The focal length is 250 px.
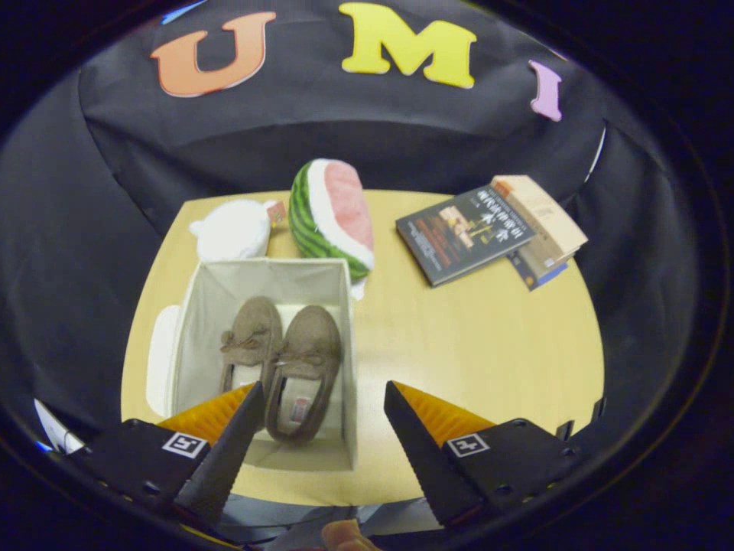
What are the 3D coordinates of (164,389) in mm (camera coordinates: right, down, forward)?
(-360, 243, 283)

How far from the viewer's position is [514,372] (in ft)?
1.251

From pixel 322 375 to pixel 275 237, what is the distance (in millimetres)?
351

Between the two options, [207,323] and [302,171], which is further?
[302,171]

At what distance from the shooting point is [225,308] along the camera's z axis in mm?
341

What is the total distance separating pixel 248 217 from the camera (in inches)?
15.87

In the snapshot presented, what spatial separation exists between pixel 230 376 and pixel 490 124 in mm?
949

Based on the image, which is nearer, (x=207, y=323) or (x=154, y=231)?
(x=207, y=323)

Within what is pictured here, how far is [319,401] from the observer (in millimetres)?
310

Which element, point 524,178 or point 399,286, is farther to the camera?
point 524,178

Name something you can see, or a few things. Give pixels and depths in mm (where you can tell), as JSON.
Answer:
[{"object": "pale wooden bench", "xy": [486, 344], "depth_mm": 417}, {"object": "open off-white fabric storage box", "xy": [347, 360]}, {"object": "white plush toy", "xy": [232, 229], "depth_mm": 381}, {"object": "dark-covered book", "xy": [463, 233], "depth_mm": 476}, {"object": "watermelon-slice plush", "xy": [332, 216], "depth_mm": 384}]

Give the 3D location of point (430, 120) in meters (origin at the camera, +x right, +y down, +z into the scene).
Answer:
(0.194, -0.487, 0.533)

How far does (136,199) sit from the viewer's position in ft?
1.782

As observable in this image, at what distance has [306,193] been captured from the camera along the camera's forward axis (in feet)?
1.304

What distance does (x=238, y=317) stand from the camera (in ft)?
1.115

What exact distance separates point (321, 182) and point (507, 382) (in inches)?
21.68

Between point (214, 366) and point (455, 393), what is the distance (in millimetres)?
389

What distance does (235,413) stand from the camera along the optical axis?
0.286 ft
